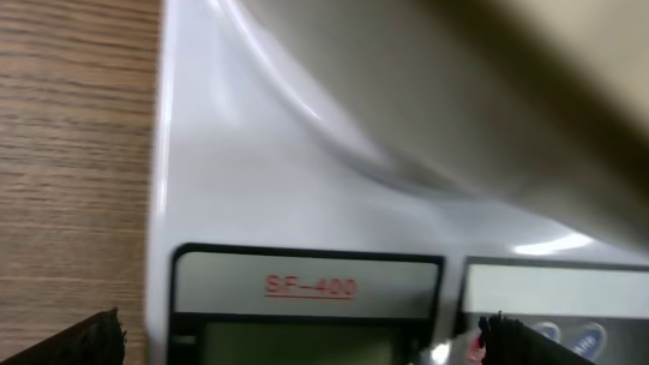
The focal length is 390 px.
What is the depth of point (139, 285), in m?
0.112
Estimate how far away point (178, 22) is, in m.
0.090
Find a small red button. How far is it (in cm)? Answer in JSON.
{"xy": [479, 347], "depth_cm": 10.5}
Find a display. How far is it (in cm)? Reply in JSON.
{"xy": [294, 357], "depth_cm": 9.8}
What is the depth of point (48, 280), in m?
0.108
